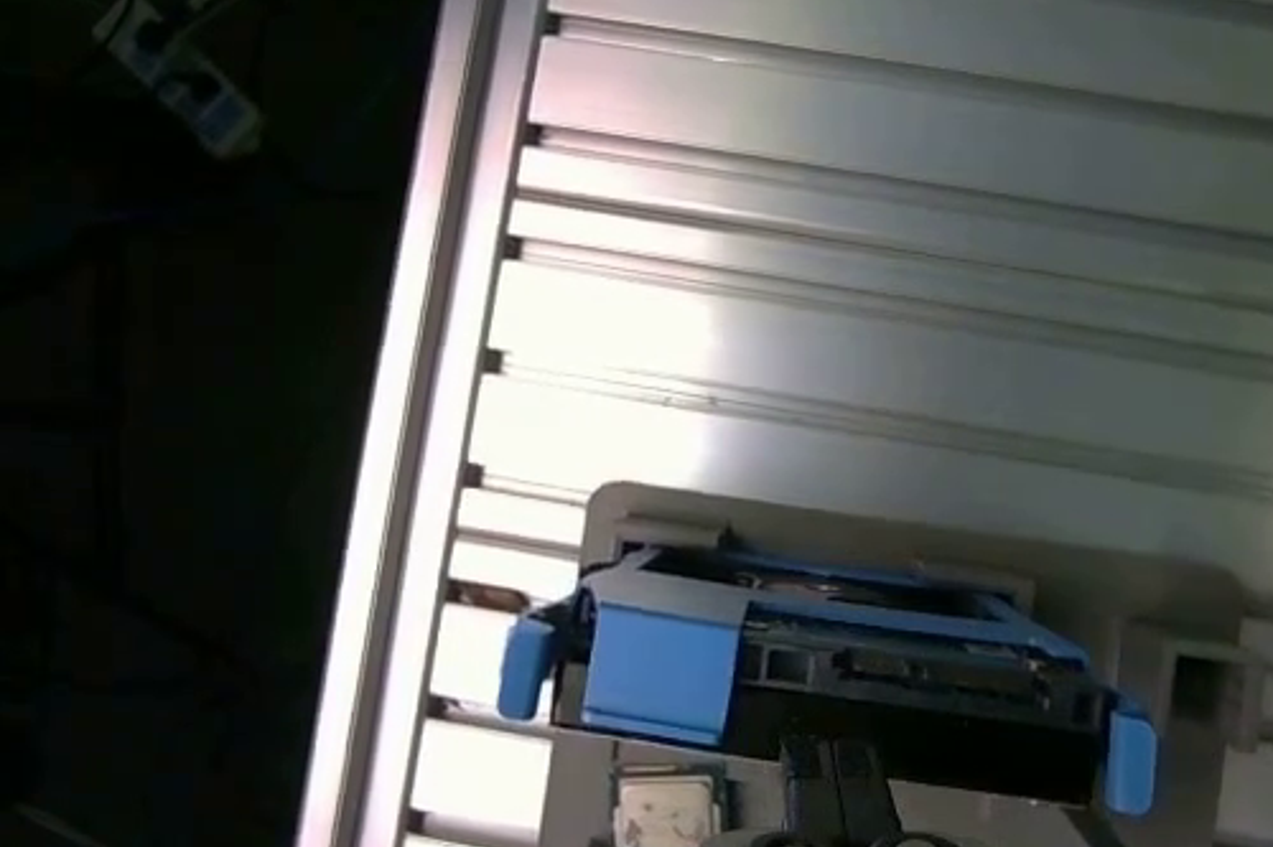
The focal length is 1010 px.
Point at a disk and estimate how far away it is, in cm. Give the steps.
Position in the image: (826, 654)
Edge pixels: (514, 619), (1143, 714)
Apparent size = sqrt((1143 - 514)^2 + (714 - 619)^2) = 636 px
Physical size ≈ 11.4 cm
Depth = focal length * physical size / apparent size = 1010 * 11.4 / 636 = 18.1 cm
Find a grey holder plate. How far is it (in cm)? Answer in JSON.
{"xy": [1197, 616], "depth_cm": 32.8}
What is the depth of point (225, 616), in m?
1.144
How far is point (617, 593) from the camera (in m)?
0.195
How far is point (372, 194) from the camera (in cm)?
114.8
